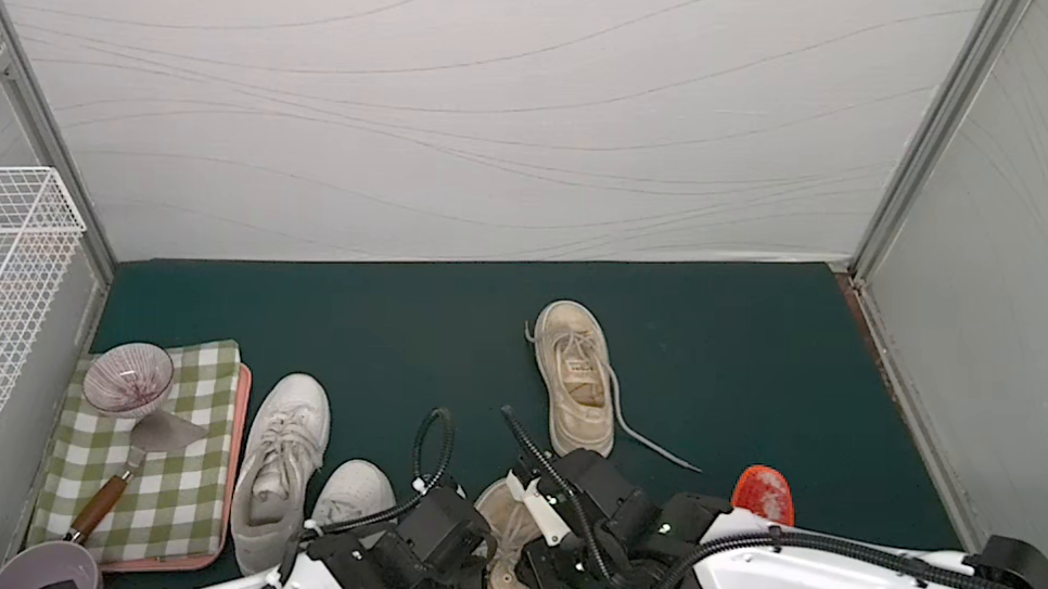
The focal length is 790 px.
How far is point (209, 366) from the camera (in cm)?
109.9
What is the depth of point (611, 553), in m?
0.661
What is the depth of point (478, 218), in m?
1.173
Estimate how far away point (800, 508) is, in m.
0.972
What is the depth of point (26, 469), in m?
1.033
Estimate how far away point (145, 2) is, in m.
0.943
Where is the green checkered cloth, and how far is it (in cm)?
(177, 502), 97.6 cm
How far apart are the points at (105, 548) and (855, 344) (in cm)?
104.7
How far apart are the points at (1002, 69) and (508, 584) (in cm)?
85.4
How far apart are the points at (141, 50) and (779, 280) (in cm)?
97.0
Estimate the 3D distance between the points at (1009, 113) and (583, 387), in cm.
60.5
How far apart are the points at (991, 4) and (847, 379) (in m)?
0.491
